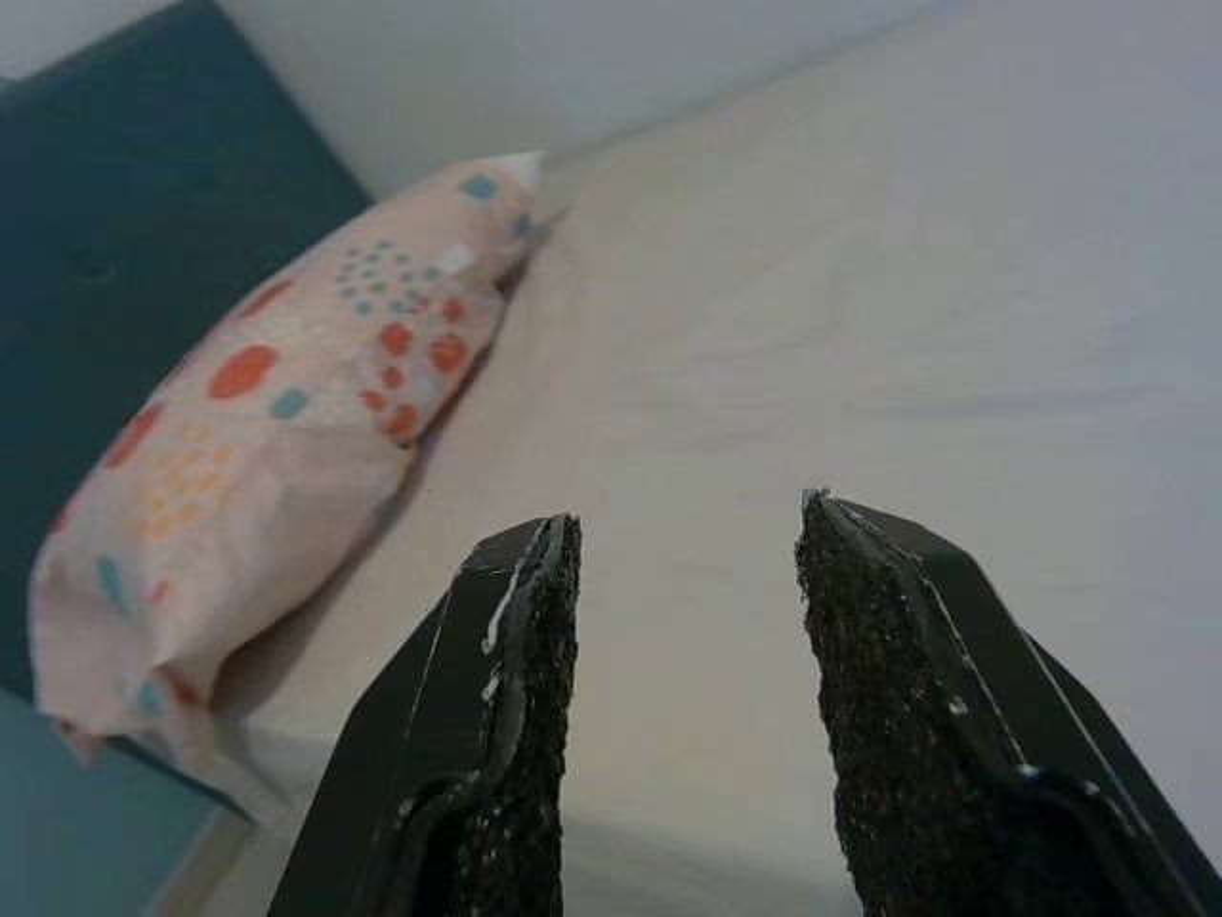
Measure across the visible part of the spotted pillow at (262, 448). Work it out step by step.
Real span: about 58.0 cm
Endpoints: (95, 735), (417, 186)
Span in pixels = sqrt((417 - 95)^2 + (735 - 186)^2) = 636 px
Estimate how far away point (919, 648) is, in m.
0.070
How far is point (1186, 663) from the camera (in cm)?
27.0
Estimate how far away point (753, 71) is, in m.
0.934
